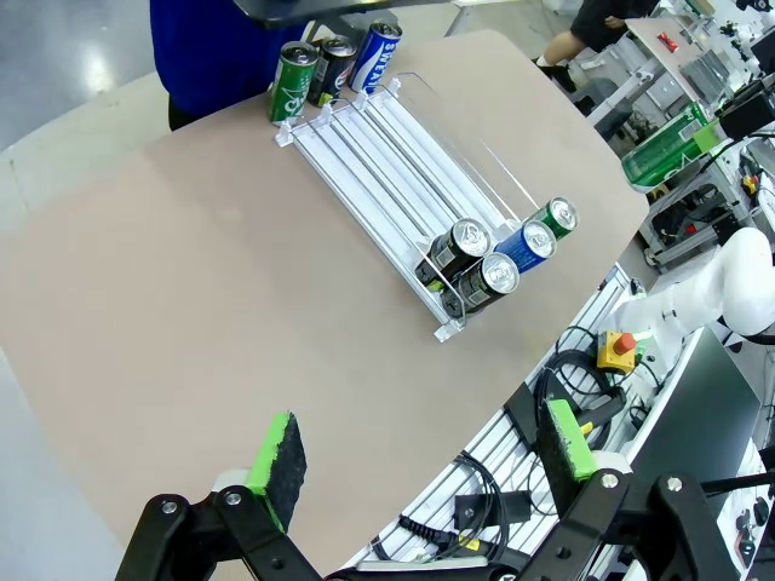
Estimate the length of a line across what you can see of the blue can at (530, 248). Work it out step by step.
True span ≈ 4.8 cm
Edges: (517, 231), (541, 262)
Span in pixels = √((541 − 517)² + (262 − 231)²) = 39 px
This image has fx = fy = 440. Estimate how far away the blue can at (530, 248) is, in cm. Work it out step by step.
Depth = focal length × true span ÷ span in pixels = 440 × 4.8 ÷ 39 = 54.2 cm
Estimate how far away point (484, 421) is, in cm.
57.3
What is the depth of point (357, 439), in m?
0.507
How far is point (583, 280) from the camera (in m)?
0.731
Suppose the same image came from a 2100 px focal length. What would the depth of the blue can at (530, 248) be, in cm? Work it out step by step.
Depth = focal length × true span ÷ span in pixels = 2100 × 4.8 ÷ 39 = 258.5 cm
